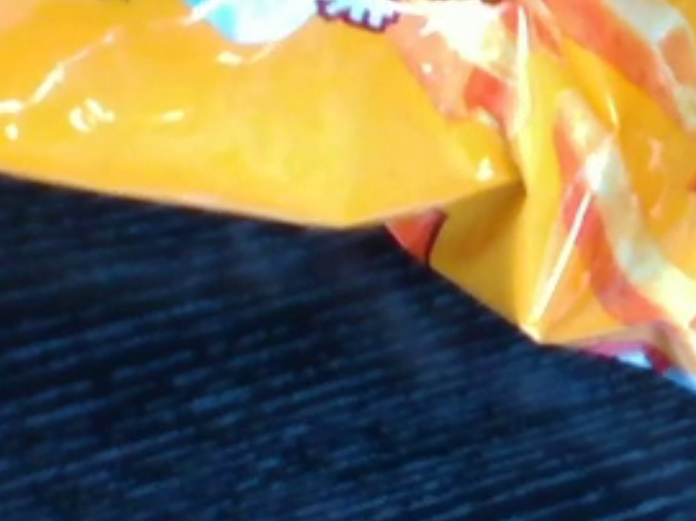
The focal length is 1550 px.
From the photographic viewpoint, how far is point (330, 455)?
0.29 meters

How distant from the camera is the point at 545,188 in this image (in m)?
0.26

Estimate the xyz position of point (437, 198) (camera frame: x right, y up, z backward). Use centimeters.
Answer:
(1.5, 1.0, -25.4)

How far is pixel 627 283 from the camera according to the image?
26.0 cm

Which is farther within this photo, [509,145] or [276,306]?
[276,306]

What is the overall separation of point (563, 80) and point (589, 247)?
0.096ft

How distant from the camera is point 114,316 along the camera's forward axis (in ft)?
0.94

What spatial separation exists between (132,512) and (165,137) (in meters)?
0.08

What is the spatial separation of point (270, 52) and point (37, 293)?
80mm

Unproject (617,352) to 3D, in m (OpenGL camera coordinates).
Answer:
(0.049, -0.017, -0.279)

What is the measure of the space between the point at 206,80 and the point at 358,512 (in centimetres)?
9.9

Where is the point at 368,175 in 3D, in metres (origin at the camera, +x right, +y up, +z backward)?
(0.003, 0.013, -0.247)

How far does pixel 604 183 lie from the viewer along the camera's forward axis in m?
0.26

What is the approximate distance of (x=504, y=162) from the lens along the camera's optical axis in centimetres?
25.5

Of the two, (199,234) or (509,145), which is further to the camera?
(199,234)

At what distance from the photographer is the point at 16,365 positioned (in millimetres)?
282

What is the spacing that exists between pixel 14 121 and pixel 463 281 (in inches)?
3.71

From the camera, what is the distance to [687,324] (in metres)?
0.26

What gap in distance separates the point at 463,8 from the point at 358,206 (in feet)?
0.12

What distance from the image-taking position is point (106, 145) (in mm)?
226

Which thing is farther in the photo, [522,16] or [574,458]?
[574,458]
